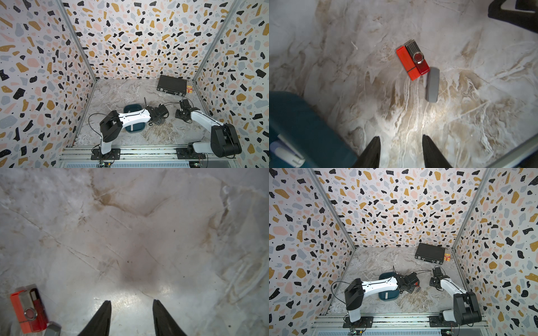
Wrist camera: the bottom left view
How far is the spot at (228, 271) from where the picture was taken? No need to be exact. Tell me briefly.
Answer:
Its depth is about 11cm.
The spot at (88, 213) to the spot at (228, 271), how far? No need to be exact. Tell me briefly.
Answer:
It's about 18cm.
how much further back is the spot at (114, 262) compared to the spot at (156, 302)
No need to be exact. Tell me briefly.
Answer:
About 3cm.
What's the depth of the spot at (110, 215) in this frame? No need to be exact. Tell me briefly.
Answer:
Depth: 11cm.
